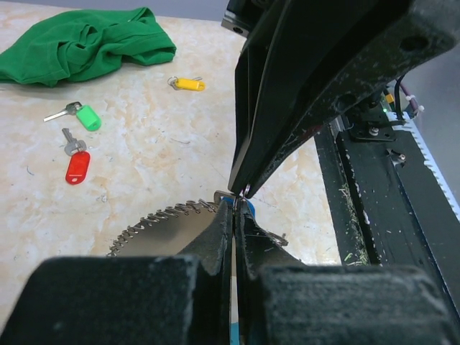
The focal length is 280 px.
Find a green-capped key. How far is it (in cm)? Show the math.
Pixel: (88, 118)
Endpoints: (82, 124), (95, 113)
Size in pixels = √((95 - 82)² + (124 - 113)²) = 17 px
Real size ≈ 2.3 cm
Distance from the camera = focal length · real size / size in pixels = 280 · 2.3 / 17 = 37.9 cm
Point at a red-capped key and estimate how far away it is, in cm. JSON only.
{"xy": [79, 164], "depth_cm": 34.0}
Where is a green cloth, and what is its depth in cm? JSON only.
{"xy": [75, 46], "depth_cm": 39.4}
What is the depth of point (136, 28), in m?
0.442
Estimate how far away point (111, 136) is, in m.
0.375
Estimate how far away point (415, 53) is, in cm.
8.9
